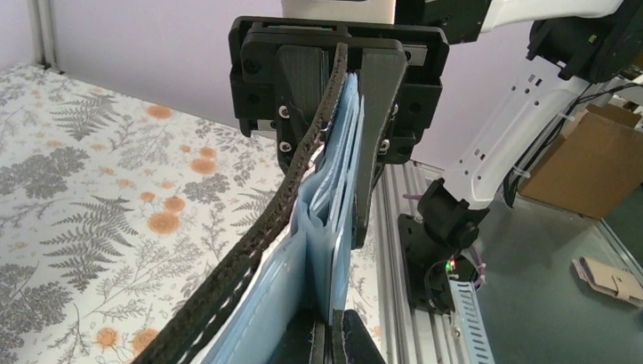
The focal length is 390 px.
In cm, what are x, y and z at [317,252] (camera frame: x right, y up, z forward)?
(-0.1, -1.7, 9.5)

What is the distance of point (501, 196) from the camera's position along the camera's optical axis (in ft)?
2.887

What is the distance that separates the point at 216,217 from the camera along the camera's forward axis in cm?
56.8

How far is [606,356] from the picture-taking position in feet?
1.927

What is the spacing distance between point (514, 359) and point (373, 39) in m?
0.534

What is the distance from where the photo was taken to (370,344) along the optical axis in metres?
0.071

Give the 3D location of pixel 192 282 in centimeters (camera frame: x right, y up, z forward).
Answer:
(-15.9, -12.4, 47.1)

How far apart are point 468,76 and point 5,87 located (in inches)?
32.90

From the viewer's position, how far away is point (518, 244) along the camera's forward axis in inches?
29.63

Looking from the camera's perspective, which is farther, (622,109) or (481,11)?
(622,109)

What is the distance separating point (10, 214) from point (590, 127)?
100.4 cm

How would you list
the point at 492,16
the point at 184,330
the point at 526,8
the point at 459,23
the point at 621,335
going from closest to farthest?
the point at 184,330 → the point at 459,23 → the point at 492,16 → the point at 526,8 → the point at 621,335

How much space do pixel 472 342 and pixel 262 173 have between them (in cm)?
42.5

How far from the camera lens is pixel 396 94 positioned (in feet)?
0.504

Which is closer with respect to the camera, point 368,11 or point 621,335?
point 368,11

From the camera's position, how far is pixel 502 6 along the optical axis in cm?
28.8

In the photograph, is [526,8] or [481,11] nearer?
[481,11]

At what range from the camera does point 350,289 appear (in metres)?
0.540

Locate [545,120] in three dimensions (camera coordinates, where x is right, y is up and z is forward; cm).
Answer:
(26.1, 7.1, 44.8)

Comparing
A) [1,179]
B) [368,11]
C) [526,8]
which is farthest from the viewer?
[1,179]

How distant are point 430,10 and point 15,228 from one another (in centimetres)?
51.0

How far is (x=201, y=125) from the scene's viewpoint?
0.741m

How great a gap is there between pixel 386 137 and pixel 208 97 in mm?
708
